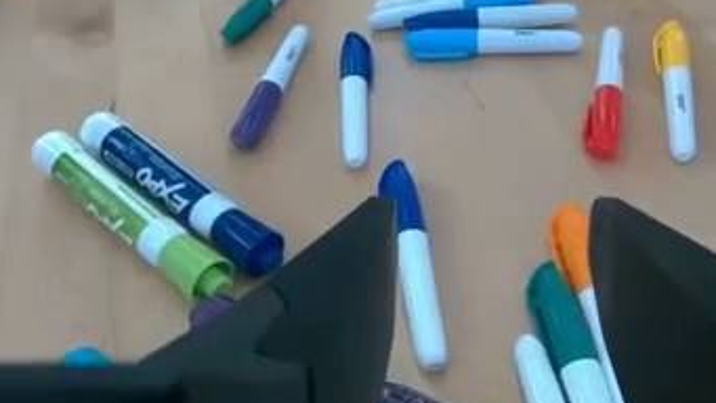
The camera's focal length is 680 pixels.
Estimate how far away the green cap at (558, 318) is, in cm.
22.9
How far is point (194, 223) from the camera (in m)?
0.257
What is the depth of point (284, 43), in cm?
36.2
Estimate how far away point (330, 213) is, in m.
0.273
